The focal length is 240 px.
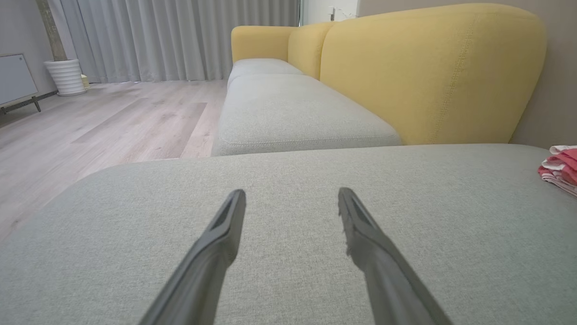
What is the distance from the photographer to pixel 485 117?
634 mm

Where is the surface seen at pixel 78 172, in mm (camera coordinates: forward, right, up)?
(1122, -1026, -46)

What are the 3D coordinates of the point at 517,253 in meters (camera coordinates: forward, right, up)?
(0.240, 0.251, -0.099)

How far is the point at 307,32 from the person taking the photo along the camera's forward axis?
1853 mm

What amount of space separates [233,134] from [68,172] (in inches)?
41.23

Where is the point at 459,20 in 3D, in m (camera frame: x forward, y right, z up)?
(0.582, 0.427, 0.355)

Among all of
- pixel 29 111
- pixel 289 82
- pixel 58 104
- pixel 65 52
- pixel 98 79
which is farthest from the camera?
pixel 98 79

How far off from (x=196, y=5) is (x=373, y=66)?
3.176 metres

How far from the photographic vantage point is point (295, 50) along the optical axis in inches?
89.17

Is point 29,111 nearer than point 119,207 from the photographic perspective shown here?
No

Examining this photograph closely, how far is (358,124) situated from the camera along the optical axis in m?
0.706

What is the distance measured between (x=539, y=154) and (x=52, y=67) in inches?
149.77

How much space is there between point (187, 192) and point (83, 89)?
3376mm

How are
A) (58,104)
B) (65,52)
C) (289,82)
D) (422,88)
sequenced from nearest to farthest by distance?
(422,88), (289,82), (58,104), (65,52)

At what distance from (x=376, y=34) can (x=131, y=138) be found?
1.508 m

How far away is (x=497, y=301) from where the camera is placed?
19.7 centimetres

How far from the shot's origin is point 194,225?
278 mm

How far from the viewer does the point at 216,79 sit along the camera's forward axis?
3566 millimetres

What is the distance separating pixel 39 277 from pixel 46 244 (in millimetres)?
56

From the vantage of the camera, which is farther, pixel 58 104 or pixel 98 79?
pixel 98 79

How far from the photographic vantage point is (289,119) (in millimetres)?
707

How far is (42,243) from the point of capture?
0.260 m

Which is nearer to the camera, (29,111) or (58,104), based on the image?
(29,111)
